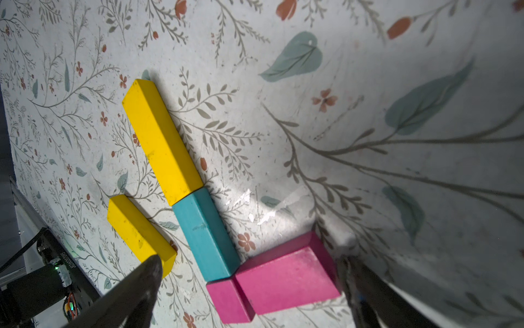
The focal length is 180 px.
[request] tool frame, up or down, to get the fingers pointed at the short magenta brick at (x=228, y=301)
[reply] down
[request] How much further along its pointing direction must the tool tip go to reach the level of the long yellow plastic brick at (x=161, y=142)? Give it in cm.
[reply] 6.3
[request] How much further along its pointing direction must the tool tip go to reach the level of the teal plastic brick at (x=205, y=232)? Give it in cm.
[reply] 3.2
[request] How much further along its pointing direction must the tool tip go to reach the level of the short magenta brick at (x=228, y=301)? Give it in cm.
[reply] 1.3
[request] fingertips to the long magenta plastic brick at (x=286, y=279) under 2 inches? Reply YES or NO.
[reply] YES
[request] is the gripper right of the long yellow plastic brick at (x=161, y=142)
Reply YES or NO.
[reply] YES
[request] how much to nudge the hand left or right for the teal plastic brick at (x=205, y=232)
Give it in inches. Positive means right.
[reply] -1.4
